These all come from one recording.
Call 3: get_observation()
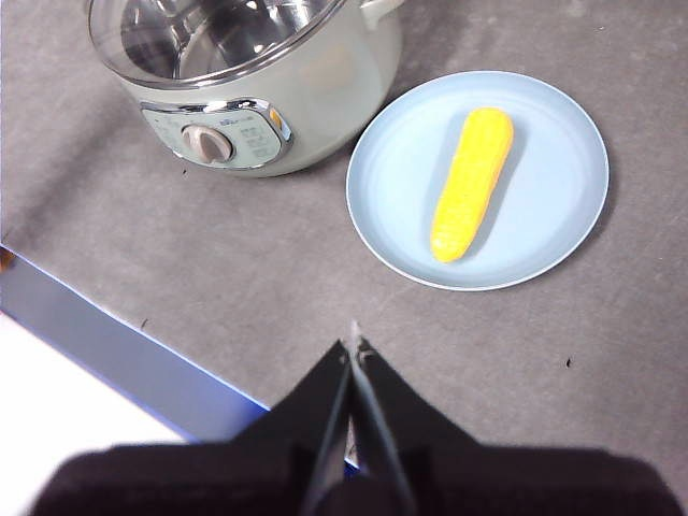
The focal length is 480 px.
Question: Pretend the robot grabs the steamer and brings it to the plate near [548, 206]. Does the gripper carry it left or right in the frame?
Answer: right

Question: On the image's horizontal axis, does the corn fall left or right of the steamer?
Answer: right

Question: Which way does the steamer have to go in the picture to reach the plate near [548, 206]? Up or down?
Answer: down

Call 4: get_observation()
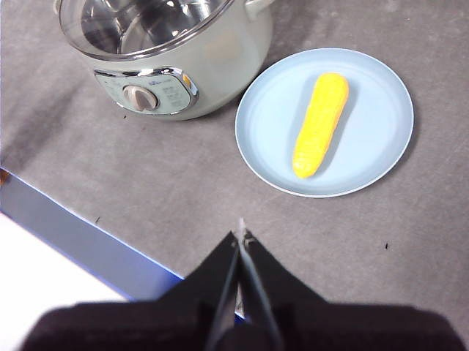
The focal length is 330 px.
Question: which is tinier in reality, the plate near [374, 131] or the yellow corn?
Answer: the yellow corn

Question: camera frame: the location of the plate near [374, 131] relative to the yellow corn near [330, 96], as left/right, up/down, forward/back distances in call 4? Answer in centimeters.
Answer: 5.3 centimeters to the right / 3.8 centimeters down / 1.0 centimeters forward

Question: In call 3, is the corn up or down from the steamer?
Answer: down

